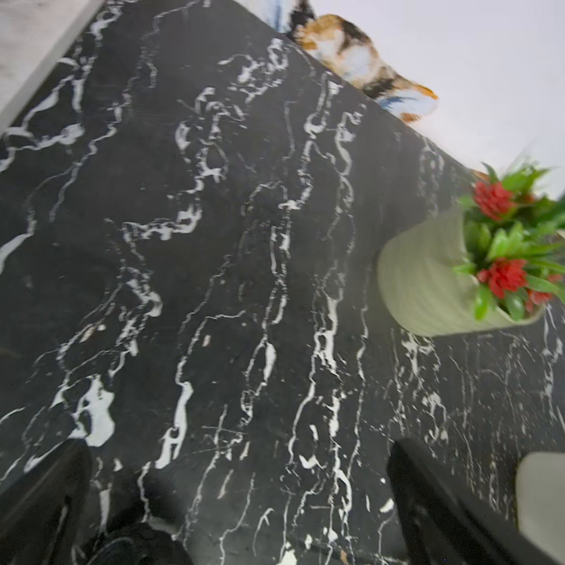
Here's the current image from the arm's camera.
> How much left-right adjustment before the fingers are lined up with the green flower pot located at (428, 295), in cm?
15.5 centimeters to the right
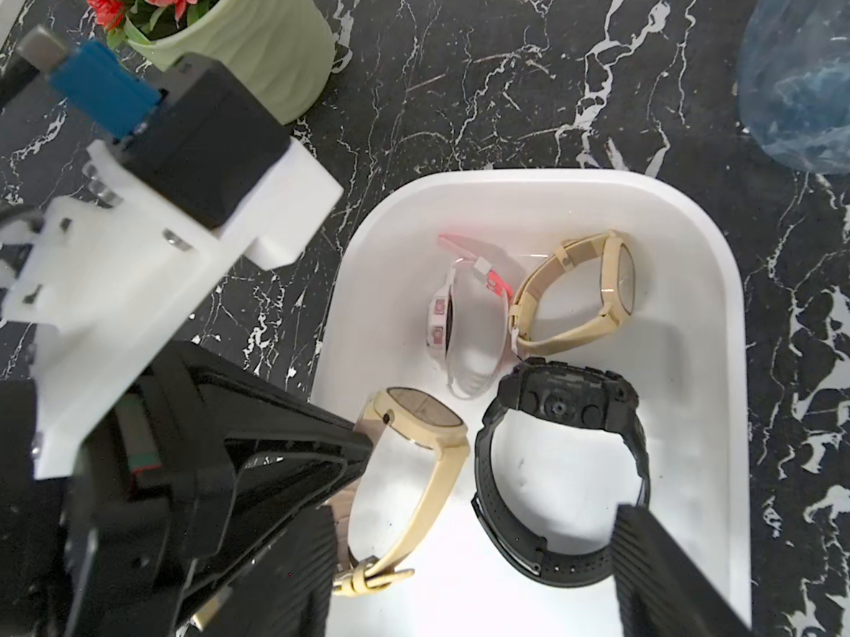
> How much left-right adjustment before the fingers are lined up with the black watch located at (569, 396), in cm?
3.2 centimeters to the right
